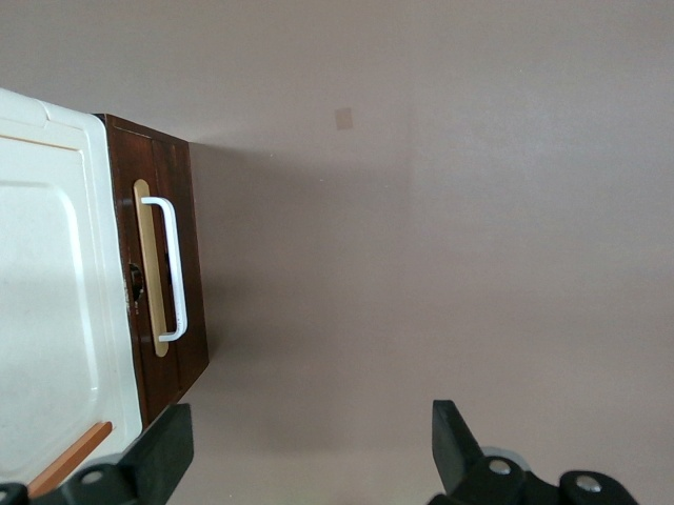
Input: Which of these is closer to the viewer: the thin orange-brown strip near (70, 460) or the point at (473, 226)?
Output: Going with the thin orange-brown strip near (70, 460).
Input: Work out how far the point at (97, 278) is from the camera's viewpoint.
Output: Somewhere near 0.381 m.
Input: Distance of the point at (424, 379) relative to the thin orange-brown strip near (70, 460)?
Output: Around 0.476 m, point to point.
Input: Based on this photo, what's the distance between the point at (631, 184) and the point at (296, 340)?
Output: Looks like 0.545 m.
Input: Quick one: depth of the point at (631, 184)?
Output: I'd say 0.585 m.
